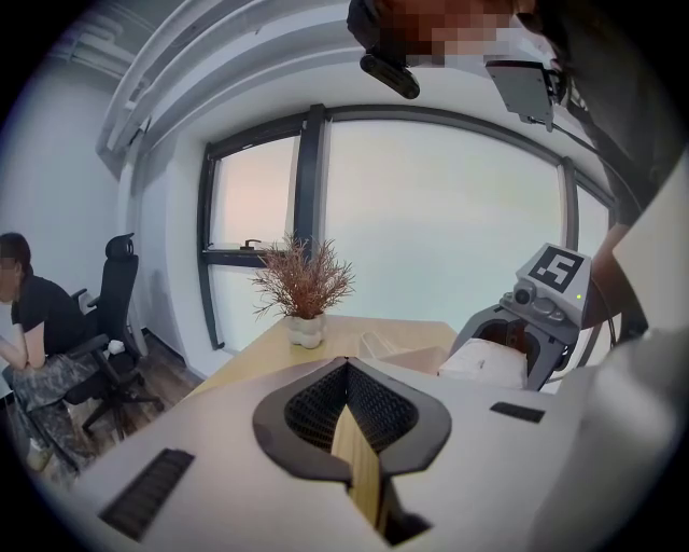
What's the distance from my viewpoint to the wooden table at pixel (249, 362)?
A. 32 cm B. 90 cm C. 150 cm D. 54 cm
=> A. 32 cm
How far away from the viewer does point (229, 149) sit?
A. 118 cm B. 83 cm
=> B. 83 cm
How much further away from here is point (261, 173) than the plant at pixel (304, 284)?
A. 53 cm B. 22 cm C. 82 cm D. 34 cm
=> A. 53 cm
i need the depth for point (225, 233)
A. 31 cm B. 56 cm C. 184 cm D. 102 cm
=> D. 102 cm
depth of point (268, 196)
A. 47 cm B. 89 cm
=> B. 89 cm
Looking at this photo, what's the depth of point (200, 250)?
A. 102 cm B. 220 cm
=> A. 102 cm
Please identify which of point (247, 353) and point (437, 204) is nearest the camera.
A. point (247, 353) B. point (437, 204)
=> A. point (247, 353)
